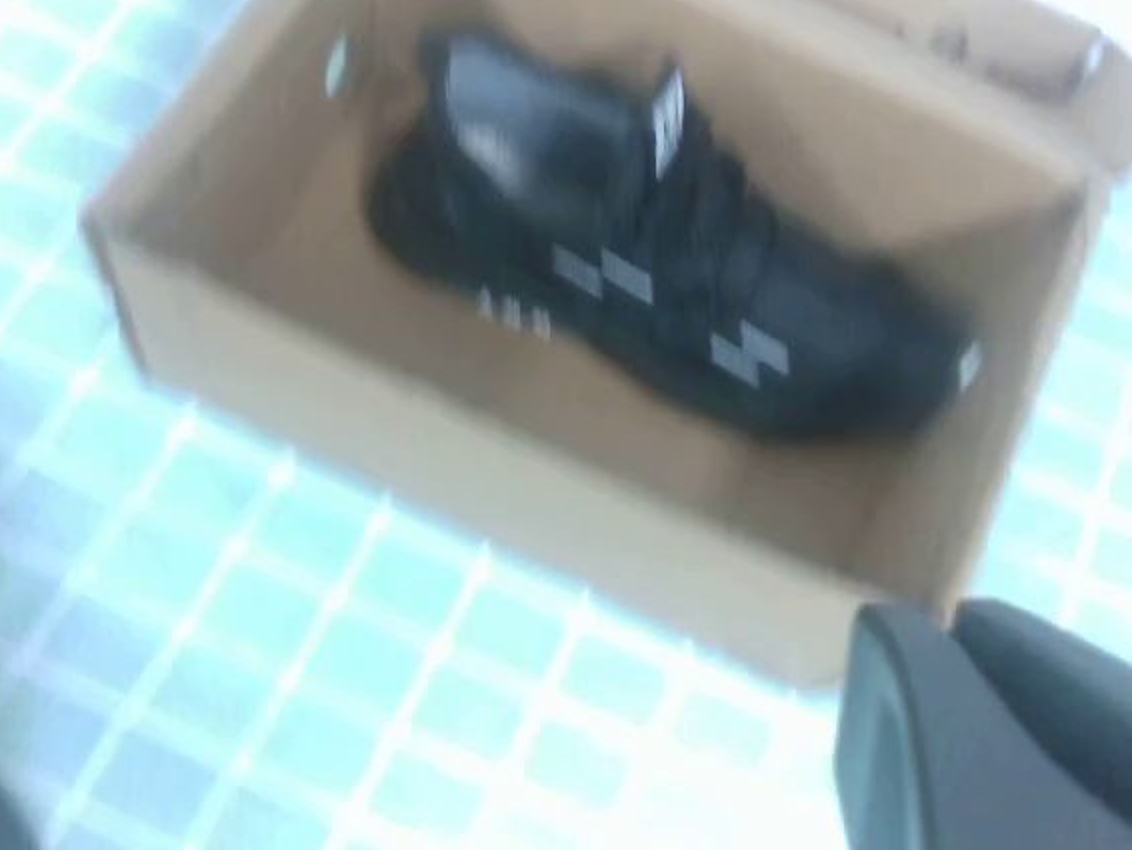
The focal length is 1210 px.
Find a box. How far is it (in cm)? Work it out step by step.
Position in the image: (957, 149)
Edge pixels: (236, 25), (1031, 398)
Apparent span = √((1031 - 236)² + (398 - 25)²) = 878 px
Physical span ≈ 32.5 cm
Depth = focal length × physical span / apparent span = 1210 × 32.5 / 878 = 44.8 cm
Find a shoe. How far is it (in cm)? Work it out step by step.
Position in the image: (583, 205)
Edge pixels: (422, 117), (972, 372)
Apparent span = √((972 - 422)² + (372 - 117)²) = 606 px
Physical span ≈ 24.9 cm
Depth = focal length × physical span / apparent span = 1210 × 24.9 / 606 = 49.7 cm
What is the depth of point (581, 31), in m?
0.511
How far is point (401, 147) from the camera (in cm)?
55.4
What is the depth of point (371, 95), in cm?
58.7
